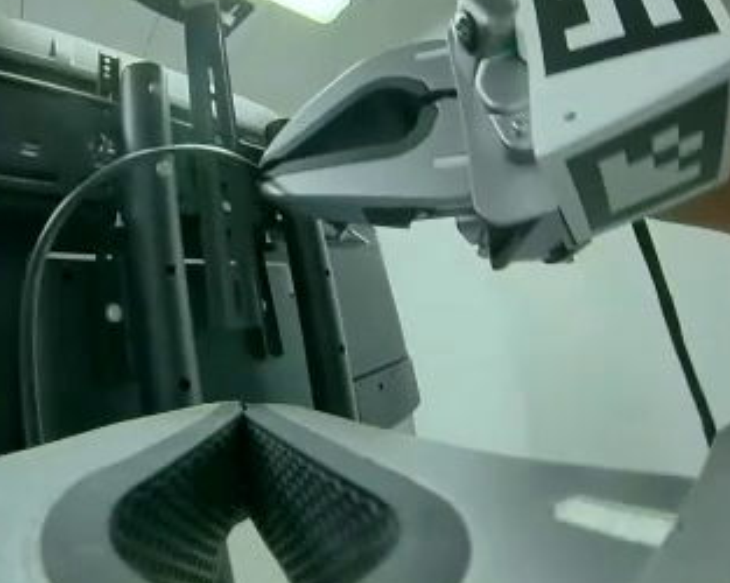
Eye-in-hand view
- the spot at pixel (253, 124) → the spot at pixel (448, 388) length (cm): 135.3
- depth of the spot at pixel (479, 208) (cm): 12.8
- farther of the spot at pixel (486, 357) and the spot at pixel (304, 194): spot at pixel (486, 357)
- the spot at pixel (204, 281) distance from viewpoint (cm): 33.9
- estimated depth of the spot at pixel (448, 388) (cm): 158.2
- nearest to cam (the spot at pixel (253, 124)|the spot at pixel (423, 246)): spot at pixel (253, 124)
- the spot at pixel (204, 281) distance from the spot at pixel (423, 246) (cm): 136.5
